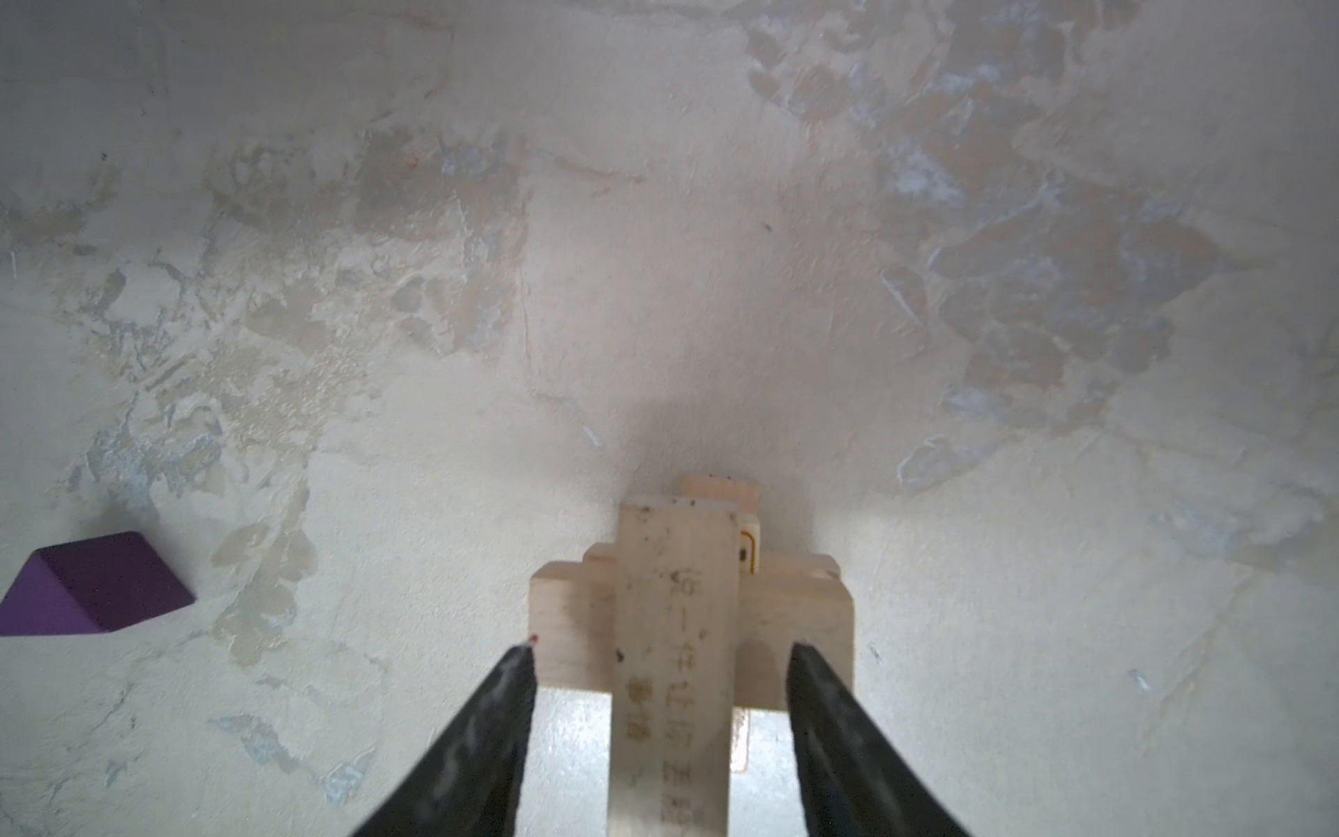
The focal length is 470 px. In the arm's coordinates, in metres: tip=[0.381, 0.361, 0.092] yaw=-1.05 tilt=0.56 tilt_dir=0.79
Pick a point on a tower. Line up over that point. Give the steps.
Tower: at (674, 615)
Spot straight below the gripper: (656, 680)
Error right in the image: about 0.004 m
Error up in the image: about 0.013 m
Image right, in the arm's axes = (cos(yaw), sin(yaw)) = (cos(-1.05), sin(-1.05)) = (0.498, -0.867)
Image up, in the arm's axes = (-sin(yaw), cos(yaw)) = (0.867, 0.498)
Move = error right * image right + error up * image up = 0.004 * (0.498, -0.867) + 0.013 * (0.867, 0.498) = (0.013, 0.003) m
Target = tip + move = (0.381, 0.361) + (0.013, 0.003) = (0.394, 0.364) m
Length of the move = sqrt(0.013^2 + 0.003^2) = 0.013 m
Already lined up (within 0.02 m)? 0.013 < 0.02, so yes
